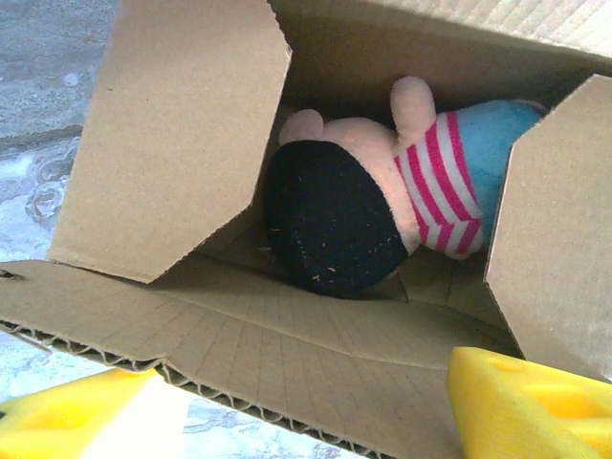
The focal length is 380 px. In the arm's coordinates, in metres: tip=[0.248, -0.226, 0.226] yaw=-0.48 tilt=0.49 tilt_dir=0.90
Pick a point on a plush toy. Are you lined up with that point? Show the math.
Plush toy: pixel (360, 191)
Going straight down, the gripper lands at: (304, 330)
Gap right in the picture ≈ 0.036 m
Gap up in the picture ≈ 0.061 m
Picture right, in the arm's axes = (cos(yaw), sin(yaw)) = (cos(-0.48), sin(-0.48)) = (0.887, -0.462)
Picture up, in the arm's axes = (-sin(yaw), cos(yaw)) = (0.462, 0.887)
Move = gap right × picture right + gap up × picture up = 0.036 × (0.887, -0.462) + 0.061 × (0.462, 0.887) = (0.060, 0.037) m
New position = tip + move = (0.248, -0.226) + (0.060, 0.037) = (0.308, -0.189) m
Length of the move = √(0.060² + 0.037²) = 0.070 m
Lined up (within 0.02 m)? 0.070 ≥ 0.02, so no
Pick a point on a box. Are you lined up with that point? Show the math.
Box: pixel (126, 296)
Going straight down, the gripper lands at: (304, 330)
Gap right in the picture ≈ -0.057 m
Gap up in the picture ≈ 0.015 m
Picture right, in the arm's axes = (cos(yaw), sin(yaw)) = (cos(-0.48), sin(-0.48)) = (0.887, -0.462)
Picture up, in the arm's axes = (-sin(yaw), cos(yaw)) = (0.462, 0.887)
Move = gap right × picture right + gap up × picture up = -0.057 × (0.887, -0.462) + 0.015 × (0.462, 0.887) = (-0.044, 0.040) m
New position = tip + move = (0.248, -0.226) + (-0.044, 0.040) = (0.204, -0.186) m
Length of the move = √((-0.044)² + 0.040²) = 0.059 m
Lined up (within 0.02 m)? 0.059 ≥ 0.02, so no
